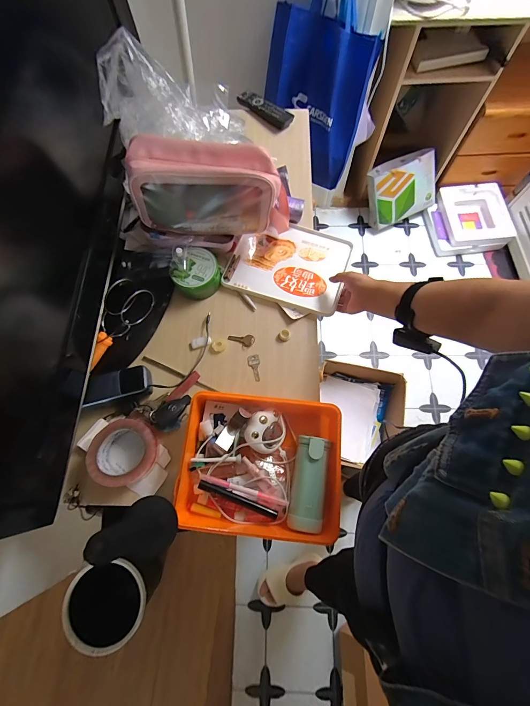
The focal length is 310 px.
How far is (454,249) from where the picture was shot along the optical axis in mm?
1441

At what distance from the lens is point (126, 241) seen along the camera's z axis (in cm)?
66.0

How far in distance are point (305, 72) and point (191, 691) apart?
1972 millimetres

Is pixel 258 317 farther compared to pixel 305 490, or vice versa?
pixel 258 317

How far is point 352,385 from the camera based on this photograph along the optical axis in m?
1.241

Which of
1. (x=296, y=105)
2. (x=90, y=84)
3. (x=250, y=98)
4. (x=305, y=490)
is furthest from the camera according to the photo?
(x=296, y=105)

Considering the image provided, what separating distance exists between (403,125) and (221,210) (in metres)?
1.464

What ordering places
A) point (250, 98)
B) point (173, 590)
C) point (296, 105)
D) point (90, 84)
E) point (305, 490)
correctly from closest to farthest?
1. point (305, 490)
2. point (90, 84)
3. point (250, 98)
4. point (296, 105)
5. point (173, 590)

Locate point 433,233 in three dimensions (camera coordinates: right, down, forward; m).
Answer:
(0.800, -0.567, 1.477)

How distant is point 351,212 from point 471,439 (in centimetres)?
158.1

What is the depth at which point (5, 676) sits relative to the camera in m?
1.119

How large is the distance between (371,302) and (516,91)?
122.1 centimetres

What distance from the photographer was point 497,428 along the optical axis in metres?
0.190

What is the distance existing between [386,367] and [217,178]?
1.078m

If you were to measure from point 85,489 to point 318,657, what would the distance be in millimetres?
1087

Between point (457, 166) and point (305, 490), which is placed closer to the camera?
point (305, 490)

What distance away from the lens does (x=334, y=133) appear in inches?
39.23

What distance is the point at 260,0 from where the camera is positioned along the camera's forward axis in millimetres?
1076

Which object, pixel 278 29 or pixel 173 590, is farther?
pixel 173 590

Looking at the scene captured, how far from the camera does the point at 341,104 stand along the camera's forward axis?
92.6cm

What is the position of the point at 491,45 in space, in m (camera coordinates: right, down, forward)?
(0.723, -0.984, 0.997)

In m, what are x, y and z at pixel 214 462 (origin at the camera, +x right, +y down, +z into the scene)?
(-0.085, 0.186, 0.528)

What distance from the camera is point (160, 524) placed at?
1.275ft
